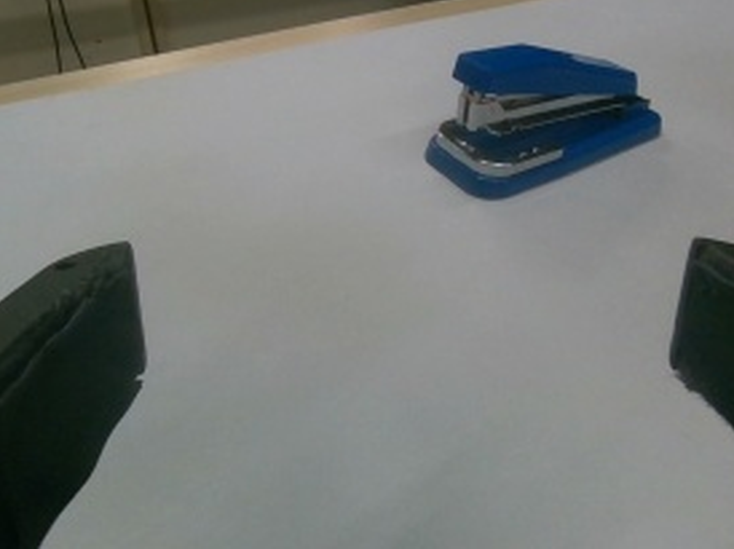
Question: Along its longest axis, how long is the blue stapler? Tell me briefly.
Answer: Maybe 0.113 m.

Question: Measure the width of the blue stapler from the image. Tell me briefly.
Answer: That'd be about 0.068 m.

